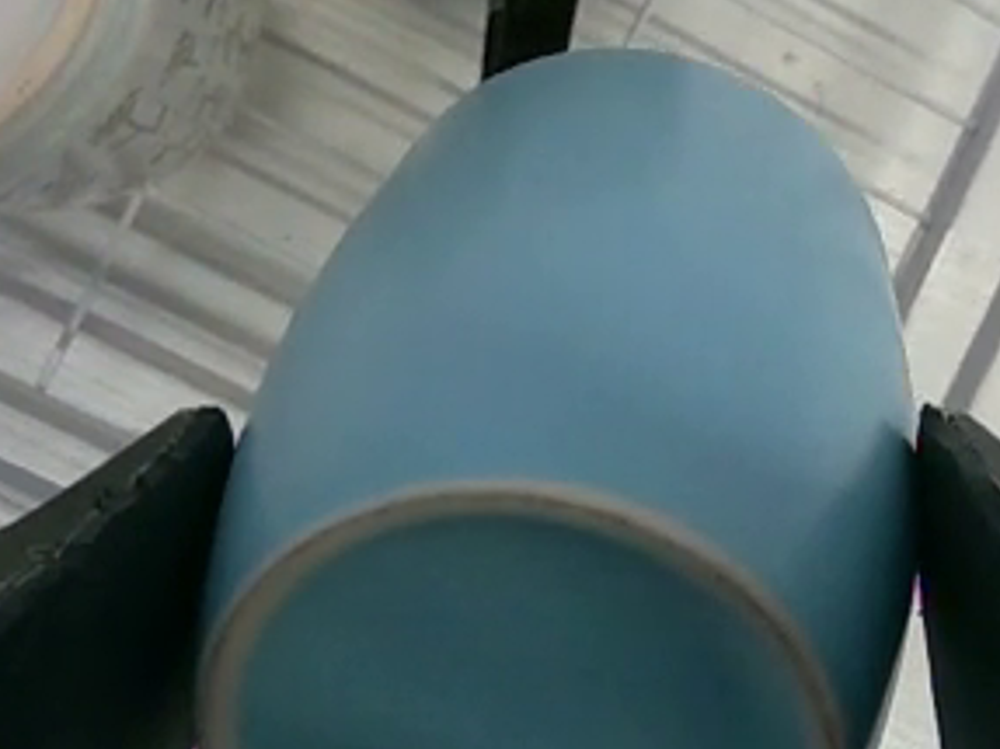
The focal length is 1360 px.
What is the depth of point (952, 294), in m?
0.387
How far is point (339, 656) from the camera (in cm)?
11.7
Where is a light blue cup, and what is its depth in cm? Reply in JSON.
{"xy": [559, 597], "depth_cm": 11.2}
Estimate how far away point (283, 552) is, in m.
0.114
